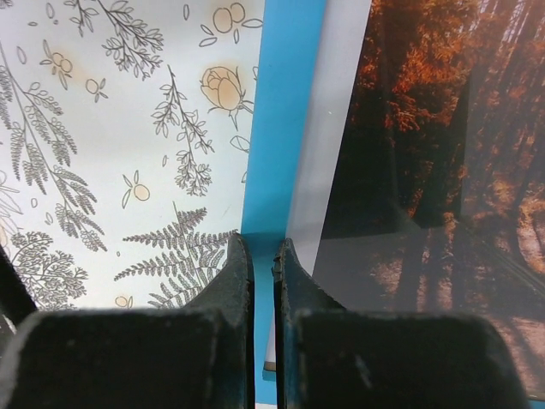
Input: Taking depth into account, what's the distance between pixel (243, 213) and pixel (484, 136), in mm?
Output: It comes to 112 mm.
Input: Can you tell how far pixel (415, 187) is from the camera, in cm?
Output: I'd say 15.9 cm.
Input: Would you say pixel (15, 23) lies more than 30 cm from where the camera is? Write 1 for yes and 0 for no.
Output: 0
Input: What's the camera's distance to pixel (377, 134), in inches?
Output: I'd estimate 5.9 in.
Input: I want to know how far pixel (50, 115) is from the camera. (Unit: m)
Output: Its depth is about 0.151 m.
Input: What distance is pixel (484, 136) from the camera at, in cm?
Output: It's 14.8 cm away.
